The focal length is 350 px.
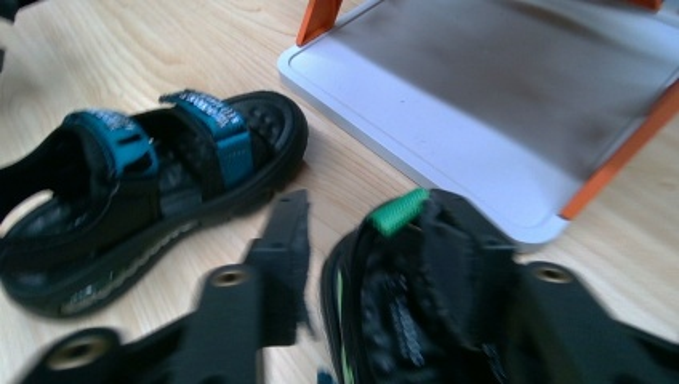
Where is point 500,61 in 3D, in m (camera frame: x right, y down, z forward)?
(0.125, -0.101, 0.269)

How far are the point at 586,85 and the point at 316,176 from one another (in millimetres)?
205

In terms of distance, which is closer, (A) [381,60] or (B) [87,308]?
(B) [87,308]

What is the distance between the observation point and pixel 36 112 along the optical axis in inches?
11.57

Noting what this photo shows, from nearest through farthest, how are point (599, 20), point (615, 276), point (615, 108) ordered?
point (615, 276) → point (615, 108) → point (599, 20)

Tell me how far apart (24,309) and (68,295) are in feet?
0.092

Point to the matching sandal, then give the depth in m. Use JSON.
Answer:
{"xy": [152, 192], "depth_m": 0.175}

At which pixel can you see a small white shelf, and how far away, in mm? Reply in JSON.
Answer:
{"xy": [449, 112], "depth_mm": 244}

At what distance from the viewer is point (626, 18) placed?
0.932ft

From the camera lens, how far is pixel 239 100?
0.231 meters

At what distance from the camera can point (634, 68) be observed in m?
0.254

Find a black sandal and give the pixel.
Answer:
(391, 319)

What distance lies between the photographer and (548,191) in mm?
204

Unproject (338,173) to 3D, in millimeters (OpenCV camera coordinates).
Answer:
(0, -12, 236)

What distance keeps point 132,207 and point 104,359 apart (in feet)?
0.443

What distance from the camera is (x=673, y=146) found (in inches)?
8.93

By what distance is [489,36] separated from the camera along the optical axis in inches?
11.27

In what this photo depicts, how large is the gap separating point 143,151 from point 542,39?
30.0 centimetres

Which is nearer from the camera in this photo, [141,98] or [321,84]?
[321,84]

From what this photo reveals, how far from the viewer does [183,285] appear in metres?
0.202
